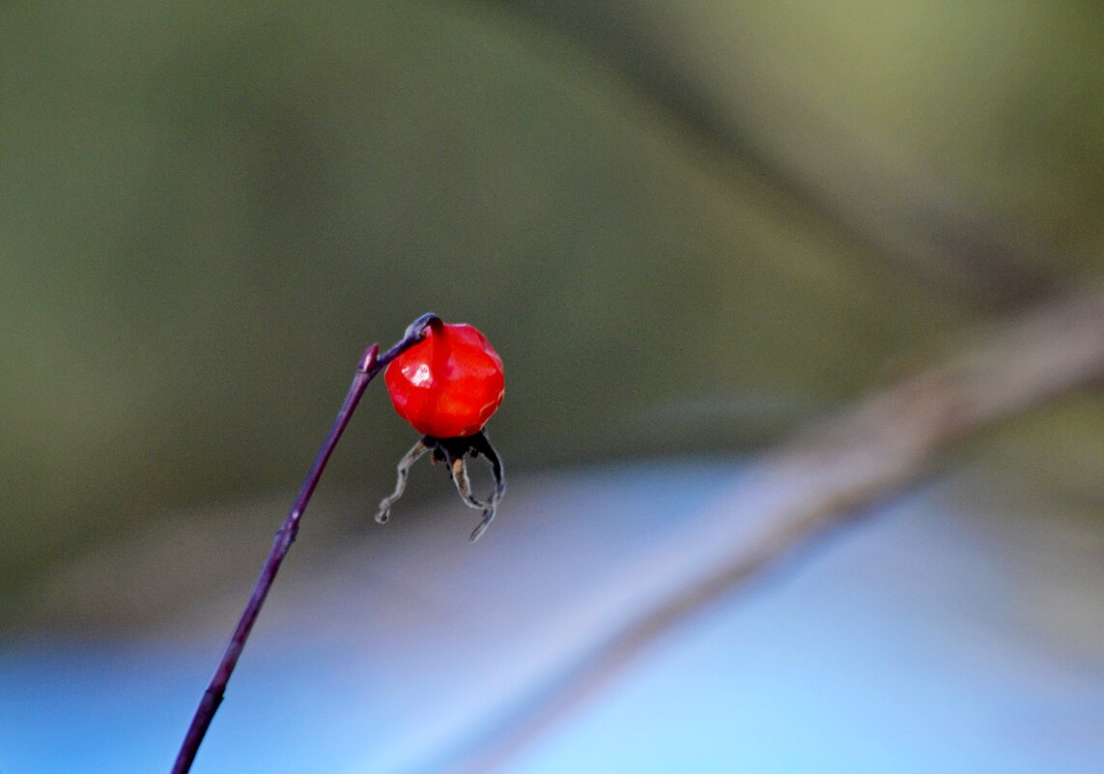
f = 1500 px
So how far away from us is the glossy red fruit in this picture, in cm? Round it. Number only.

13

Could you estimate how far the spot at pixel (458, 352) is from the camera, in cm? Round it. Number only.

14

